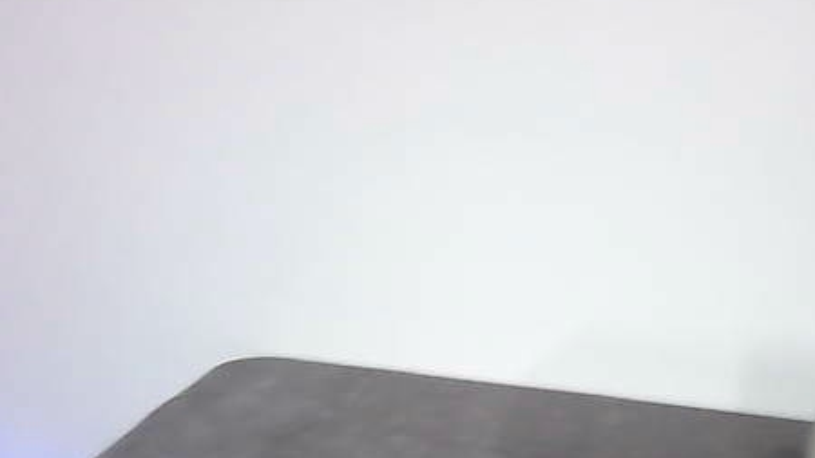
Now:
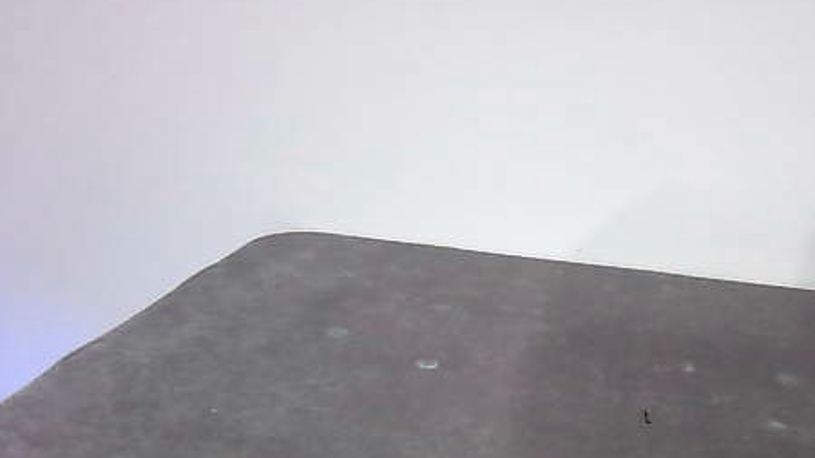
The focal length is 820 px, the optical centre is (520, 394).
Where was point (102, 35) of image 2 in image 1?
[74, 176]
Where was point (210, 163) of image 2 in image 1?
[176, 294]
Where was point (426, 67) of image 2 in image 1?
[386, 212]
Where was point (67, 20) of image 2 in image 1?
[41, 162]
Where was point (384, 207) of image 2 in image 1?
[345, 335]
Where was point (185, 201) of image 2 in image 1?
[150, 329]
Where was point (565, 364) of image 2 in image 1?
out of view
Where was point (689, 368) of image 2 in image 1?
out of view
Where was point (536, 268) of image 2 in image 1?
[490, 394]
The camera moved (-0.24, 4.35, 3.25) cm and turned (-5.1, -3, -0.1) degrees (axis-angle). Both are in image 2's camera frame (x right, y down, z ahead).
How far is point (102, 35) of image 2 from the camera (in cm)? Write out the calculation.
Match in image 1: (74, 176)
Lens distortion: small
With the camera's turn undone = (74, 176) rotated by (5.1, 3, 0.1) degrees = (117, 102)
Shift in y = 102 − 35 = 67 px
Pixels from centre = 102 − 394 = -292 px
Depth = (focal length × move down − pixels from centre × move ahead) ÷ shift = (820 × 4.35 − (-292) × 3.25) ÷ 67 = (3567 − (-949)) ÷ 67 = 4516 ÷ 67 = 67.4 cm
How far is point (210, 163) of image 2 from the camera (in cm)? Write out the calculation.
Match in image 1: (176, 294)
Lens distortion: small
With the camera's turn undone = (176, 294) rotated by (5.1, 3, 0.1) degrees = (221, 221)
Shift in y = 221 − 163 = 58 px
Pixels from centre = 221 − 394 = -173 px
Depth = (focal length × move down − pixels from centre × move ahead) ÷ shift = (820 × 4.35 − (-173) × 3.25) ÷ 58 = (3567 − (-562.25)) ÷ 58 = 4129.25 ÷ 58 = 71.2 cm
